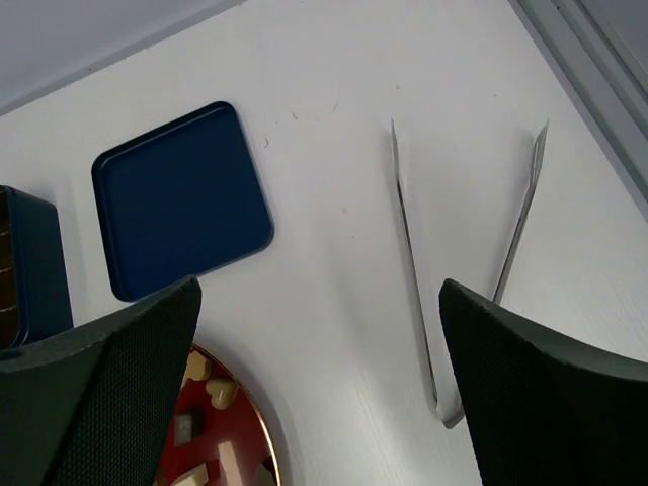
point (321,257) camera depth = 38.6 centimeters
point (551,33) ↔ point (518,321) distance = 41.5 centimeters
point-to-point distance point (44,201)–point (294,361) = 34.7 centimeters
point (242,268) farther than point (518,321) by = 29.7 centimeters
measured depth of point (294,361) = 36.6 centimeters
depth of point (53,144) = 49.9 centimeters
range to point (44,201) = 45.3 centimeters
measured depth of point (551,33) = 39.8 centimeters
